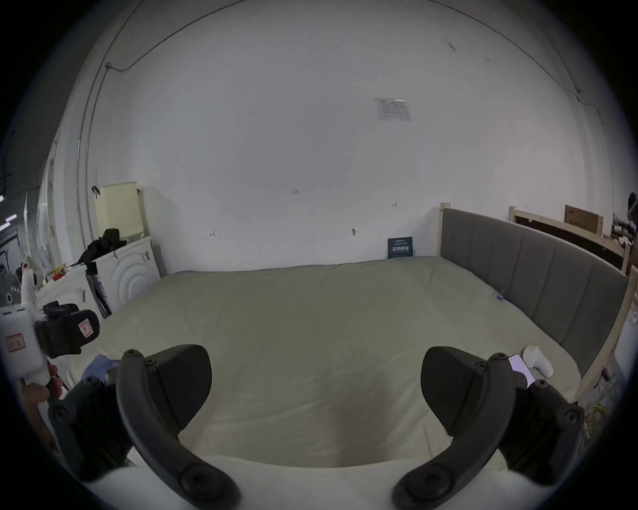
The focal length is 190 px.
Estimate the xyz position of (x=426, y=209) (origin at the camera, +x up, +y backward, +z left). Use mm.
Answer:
(303, -1088, -707)

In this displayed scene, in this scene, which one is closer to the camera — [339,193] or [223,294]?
[223,294]

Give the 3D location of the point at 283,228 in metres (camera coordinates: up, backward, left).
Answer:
(0.172, -1.170, 0.227)

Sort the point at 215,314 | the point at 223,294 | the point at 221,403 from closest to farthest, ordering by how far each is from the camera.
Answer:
the point at 221,403 → the point at 215,314 → the point at 223,294

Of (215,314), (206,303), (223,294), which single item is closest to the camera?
(215,314)

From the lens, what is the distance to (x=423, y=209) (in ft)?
3.58

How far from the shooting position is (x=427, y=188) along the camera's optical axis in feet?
3.44

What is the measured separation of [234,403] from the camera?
0.32 meters

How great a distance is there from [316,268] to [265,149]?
80.3cm

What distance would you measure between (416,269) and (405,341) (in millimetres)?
541

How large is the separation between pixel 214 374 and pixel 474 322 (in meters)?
0.81

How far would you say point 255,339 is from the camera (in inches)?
21.63

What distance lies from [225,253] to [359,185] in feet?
3.30

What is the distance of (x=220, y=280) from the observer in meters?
1.05

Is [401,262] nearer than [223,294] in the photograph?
No

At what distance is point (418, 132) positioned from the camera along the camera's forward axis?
0.94 m

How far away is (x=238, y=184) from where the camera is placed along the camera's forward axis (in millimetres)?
1090

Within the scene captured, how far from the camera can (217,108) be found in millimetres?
907

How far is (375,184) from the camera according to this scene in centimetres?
106.6

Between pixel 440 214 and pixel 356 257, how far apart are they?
2.079 feet

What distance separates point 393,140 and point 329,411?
1308mm

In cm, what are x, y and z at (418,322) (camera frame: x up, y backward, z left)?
(-22.2, -54.0, -32.8)

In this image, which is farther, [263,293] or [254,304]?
[263,293]
